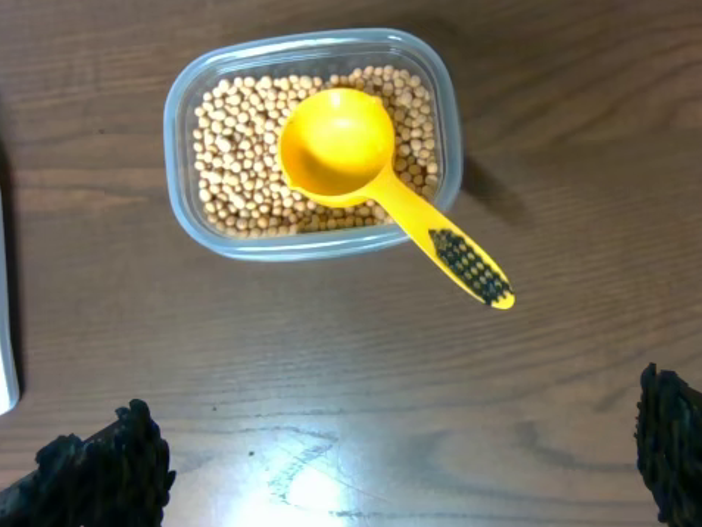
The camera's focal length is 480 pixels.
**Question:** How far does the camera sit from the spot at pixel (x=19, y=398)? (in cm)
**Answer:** 34.9 cm

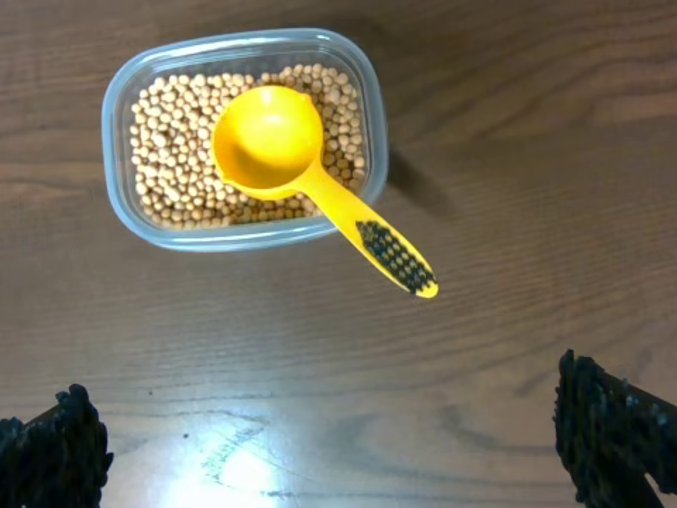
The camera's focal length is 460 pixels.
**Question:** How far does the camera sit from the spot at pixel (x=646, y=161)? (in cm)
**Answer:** 32.9 cm

